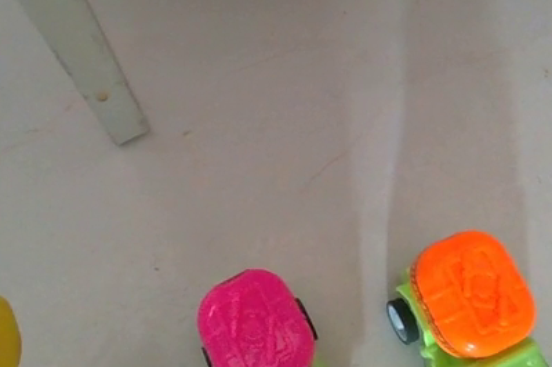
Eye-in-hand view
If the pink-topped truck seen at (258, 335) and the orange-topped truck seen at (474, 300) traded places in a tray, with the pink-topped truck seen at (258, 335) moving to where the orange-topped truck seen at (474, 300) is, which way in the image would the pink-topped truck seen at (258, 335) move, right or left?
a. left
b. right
b
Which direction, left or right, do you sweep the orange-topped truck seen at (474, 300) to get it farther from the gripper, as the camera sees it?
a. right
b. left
a
